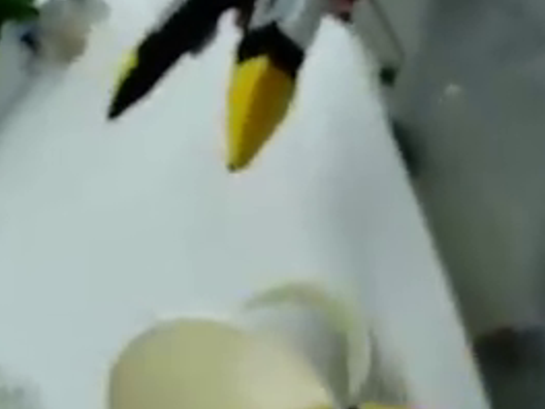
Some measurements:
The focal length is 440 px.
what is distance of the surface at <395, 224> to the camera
30.6 centimetres

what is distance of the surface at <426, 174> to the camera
31.9 centimetres

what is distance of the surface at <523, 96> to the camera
24.6 centimetres

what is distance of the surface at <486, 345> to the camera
23.7 centimetres

